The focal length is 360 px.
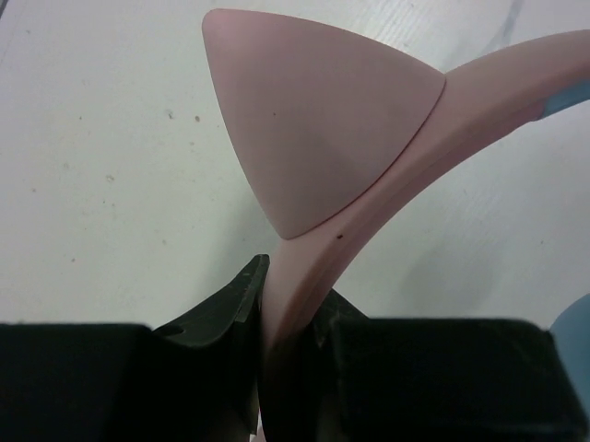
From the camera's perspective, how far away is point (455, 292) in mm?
365

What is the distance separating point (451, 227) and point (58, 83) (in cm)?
40.9

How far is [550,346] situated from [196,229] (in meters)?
0.354

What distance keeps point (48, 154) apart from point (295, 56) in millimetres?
378

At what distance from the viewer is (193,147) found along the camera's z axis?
1.154 feet

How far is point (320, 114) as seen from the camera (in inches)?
2.91

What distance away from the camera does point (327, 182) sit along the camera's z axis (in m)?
0.074

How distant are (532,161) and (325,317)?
0.348m

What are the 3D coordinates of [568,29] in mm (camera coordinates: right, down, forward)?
(243, -177, 320)

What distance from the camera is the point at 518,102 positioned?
62 mm

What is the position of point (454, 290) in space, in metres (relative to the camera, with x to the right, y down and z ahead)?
(0.159, 0.066, 0.365)

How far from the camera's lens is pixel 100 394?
0.031m

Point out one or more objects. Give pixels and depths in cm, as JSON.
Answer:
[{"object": "pink headband", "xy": [396, 175], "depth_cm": 6.7}, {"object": "pink cat ear", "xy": [313, 120], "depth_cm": 7.4}]

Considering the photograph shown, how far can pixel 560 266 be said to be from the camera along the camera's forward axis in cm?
35.6

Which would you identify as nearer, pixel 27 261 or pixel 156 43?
pixel 156 43

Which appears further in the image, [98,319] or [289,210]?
[98,319]

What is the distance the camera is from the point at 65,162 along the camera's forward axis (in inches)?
14.10
